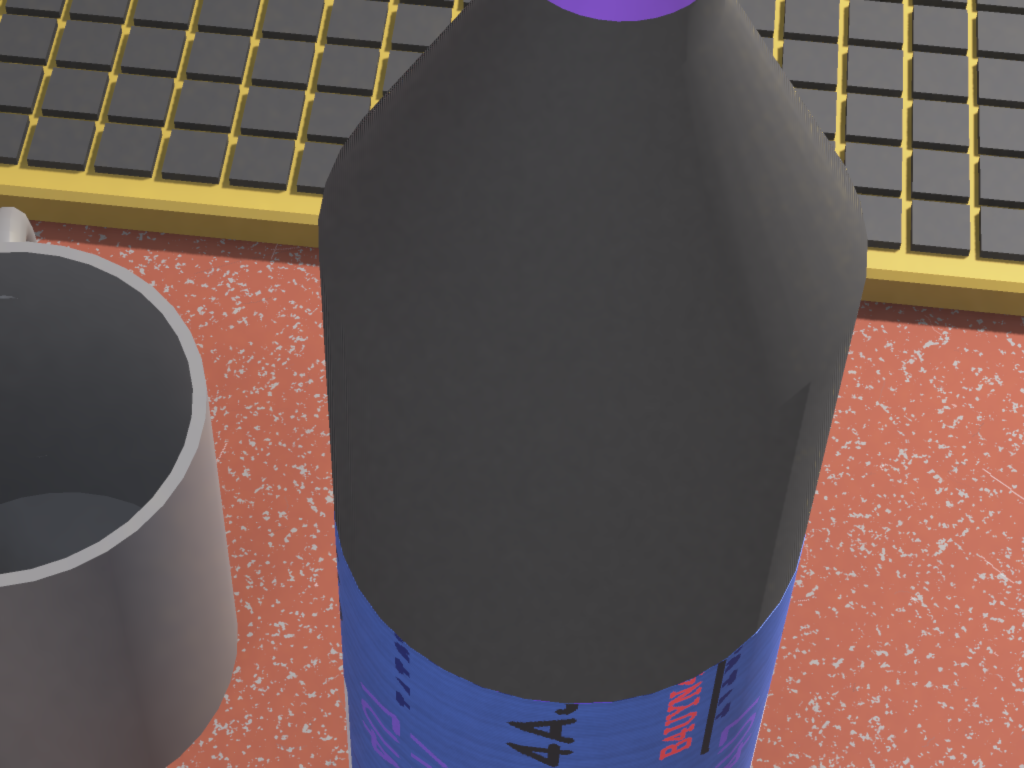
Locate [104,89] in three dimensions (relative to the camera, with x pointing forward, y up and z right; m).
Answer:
(0.691, 0.084, -0.117)

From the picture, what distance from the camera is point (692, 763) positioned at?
45.9 centimetres

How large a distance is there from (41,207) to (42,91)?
0.127 feet

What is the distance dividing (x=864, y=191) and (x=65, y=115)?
8.94 inches

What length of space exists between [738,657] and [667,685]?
0.017 meters

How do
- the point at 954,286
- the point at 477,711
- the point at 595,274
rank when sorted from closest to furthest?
the point at 595,274
the point at 477,711
the point at 954,286

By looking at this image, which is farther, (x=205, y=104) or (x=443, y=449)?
(x=205, y=104)

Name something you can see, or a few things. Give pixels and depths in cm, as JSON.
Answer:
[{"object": "mug", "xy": [71, 477], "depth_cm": 62.0}]

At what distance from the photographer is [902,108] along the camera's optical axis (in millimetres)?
694

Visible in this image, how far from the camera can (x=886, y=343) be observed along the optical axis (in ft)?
2.185

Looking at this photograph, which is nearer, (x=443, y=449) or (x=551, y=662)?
(x=443, y=449)

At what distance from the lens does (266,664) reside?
602 millimetres

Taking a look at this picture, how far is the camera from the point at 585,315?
0.351 m

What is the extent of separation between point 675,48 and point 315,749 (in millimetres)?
298

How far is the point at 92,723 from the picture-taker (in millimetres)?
549

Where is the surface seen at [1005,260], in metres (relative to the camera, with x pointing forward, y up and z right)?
(0.666, 0.034, 0.136)

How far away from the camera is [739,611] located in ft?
1.371

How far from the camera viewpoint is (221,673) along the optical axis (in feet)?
1.929
